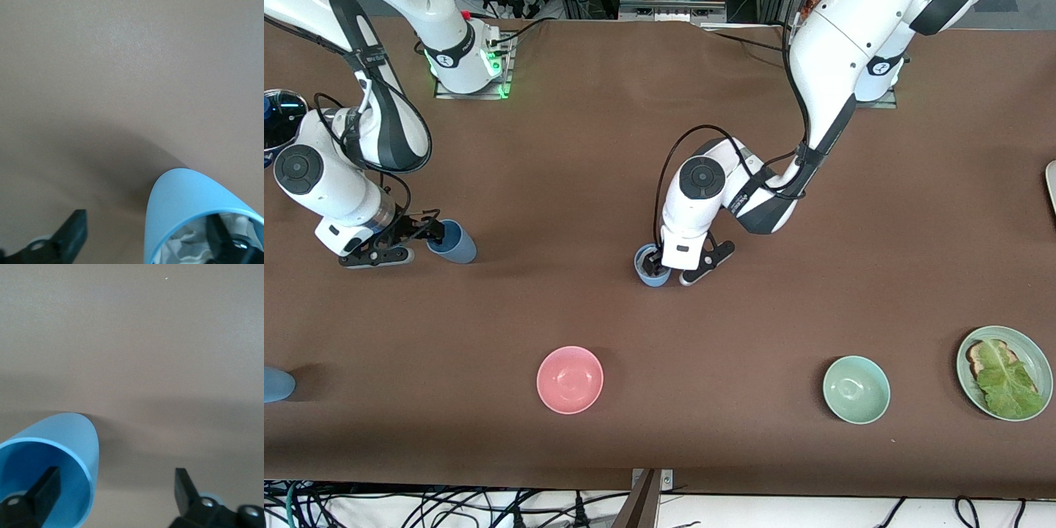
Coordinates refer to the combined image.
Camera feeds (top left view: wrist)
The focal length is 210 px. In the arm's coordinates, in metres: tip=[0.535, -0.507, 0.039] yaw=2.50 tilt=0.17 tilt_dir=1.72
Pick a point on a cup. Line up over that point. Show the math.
Cup: pixel (191, 206)
Going straight down, the gripper lands at: (146, 215)
Gap right in the picture ≈ 0.027 m
Gap up in the picture ≈ 0.022 m
Picture right, in the arm's axes = (cos(yaw), sin(yaw)) = (cos(2.50), sin(2.50)) = (-0.801, 0.598)
Picture up, in the arm's axes = (-sin(yaw), cos(yaw)) = (-0.598, -0.801)
Move = gap right × picture right + gap up × picture up = 0.027 × (-0.801, 0.598) + 0.022 × (-0.598, -0.801) = (-0.035, -0.001) m
Goal = tip + move = (0.535, -0.507) + (-0.035, -0.001) = (0.500, -0.508) m
Distance to move = √((-0.035)² + (-0.001)²) = 0.035 m
Lined up already (within 0.02 m)? 0.035 ≥ 0.02, so no
